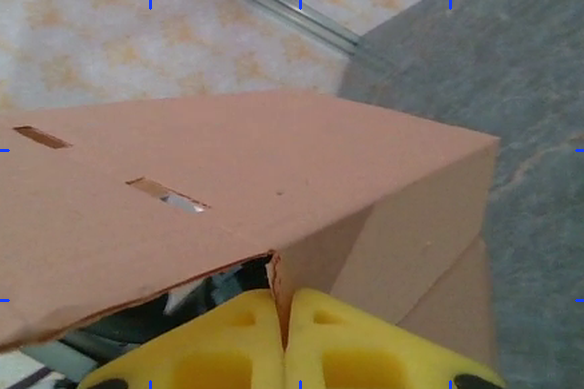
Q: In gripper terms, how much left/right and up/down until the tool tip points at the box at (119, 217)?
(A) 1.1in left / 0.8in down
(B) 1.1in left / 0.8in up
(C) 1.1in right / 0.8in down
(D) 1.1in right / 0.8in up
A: B
